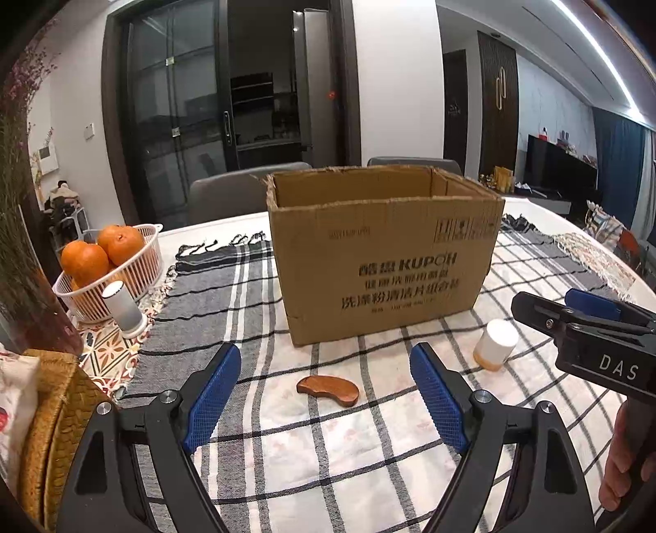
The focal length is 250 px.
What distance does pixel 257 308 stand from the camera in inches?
12.44

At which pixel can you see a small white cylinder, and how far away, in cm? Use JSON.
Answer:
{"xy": [122, 307], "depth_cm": 25.4}

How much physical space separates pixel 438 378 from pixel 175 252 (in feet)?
1.804

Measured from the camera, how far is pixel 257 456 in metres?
0.162

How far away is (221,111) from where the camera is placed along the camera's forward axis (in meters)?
1.128

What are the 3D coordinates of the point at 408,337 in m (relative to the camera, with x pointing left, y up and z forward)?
(-0.092, -0.065, 0.262)

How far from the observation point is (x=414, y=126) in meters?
1.289

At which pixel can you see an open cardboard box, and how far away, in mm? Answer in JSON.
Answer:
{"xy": [385, 254], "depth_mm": 210}

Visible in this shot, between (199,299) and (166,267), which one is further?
(166,267)

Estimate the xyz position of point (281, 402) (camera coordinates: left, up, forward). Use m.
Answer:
(0.040, -0.112, 0.207)

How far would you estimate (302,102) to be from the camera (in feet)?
4.325

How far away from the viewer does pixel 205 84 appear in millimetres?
1015

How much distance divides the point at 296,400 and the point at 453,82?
143.66 inches

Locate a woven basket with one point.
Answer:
[53,427]

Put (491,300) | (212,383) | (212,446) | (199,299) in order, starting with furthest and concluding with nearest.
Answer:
1. (199,299)
2. (491,300)
3. (212,446)
4. (212,383)

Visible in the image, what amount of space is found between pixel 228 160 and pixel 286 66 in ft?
7.703

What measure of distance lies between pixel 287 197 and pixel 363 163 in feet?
4.149

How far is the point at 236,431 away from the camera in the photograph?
18.0cm

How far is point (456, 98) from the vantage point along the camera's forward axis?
7.398ft

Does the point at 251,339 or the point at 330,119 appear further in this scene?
the point at 330,119
